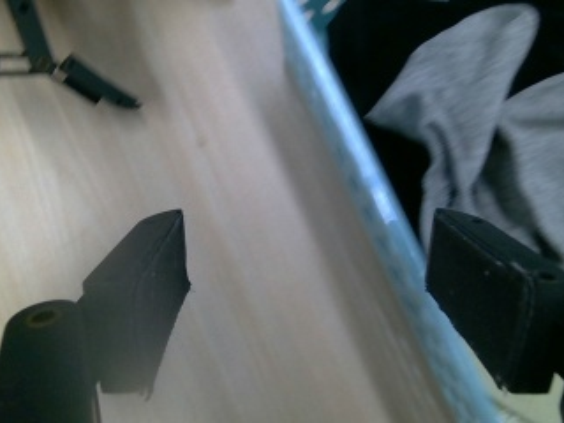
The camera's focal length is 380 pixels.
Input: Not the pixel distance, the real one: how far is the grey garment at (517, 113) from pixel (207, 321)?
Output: approx. 17.9 centimetres
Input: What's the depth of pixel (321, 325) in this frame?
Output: approx. 20.1 centimetres
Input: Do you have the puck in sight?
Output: no
